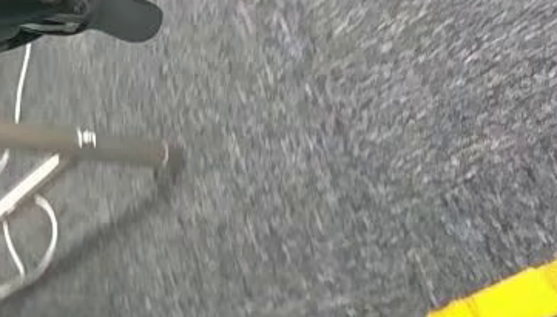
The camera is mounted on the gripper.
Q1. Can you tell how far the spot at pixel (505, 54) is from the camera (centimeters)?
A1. 49.1 centimeters.

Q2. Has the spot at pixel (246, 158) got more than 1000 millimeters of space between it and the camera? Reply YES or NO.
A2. NO.

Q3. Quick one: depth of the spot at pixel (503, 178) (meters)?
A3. 0.484 meters.

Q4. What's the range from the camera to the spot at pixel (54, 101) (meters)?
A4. 0.808 meters.

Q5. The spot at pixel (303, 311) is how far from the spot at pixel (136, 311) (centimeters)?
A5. 20.1 centimeters.

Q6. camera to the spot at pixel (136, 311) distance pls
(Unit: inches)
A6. 26.8 inches.

